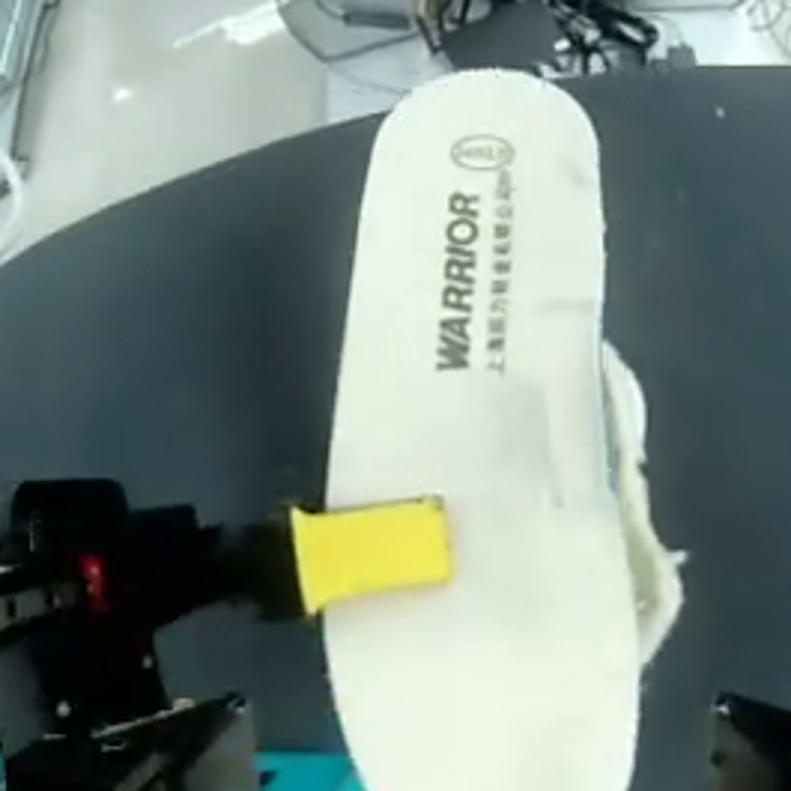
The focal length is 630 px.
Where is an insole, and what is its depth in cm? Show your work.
Location: (479, 502)
Endpoints: (329, 485), (613, 485)
Size in pixels = 613 - 329 = 284 px
Real size ≈ 7.4 cm
Distance from the camera = focal length · real size / size in pixels = 630 · 7.4 / 284 = 16.4 cm
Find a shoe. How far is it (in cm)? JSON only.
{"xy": [634, 491], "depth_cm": 28.0}
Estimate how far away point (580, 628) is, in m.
0.16
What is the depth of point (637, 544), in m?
0.27
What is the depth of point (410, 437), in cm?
16.2
